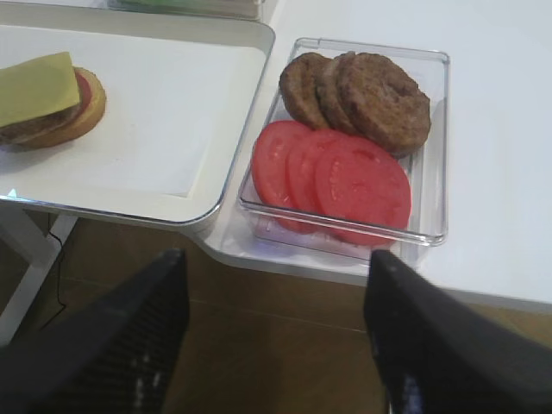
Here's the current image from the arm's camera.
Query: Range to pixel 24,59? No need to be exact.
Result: Roughly 45 cm.
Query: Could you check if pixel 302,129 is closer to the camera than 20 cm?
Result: no
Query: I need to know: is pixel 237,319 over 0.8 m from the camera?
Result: yes
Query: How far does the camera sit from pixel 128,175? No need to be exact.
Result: The camera is 35 cm from pixel 128,175.
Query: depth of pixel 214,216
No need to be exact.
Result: That's 31 cm.
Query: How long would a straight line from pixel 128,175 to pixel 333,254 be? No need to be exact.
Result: I get 18 cm.
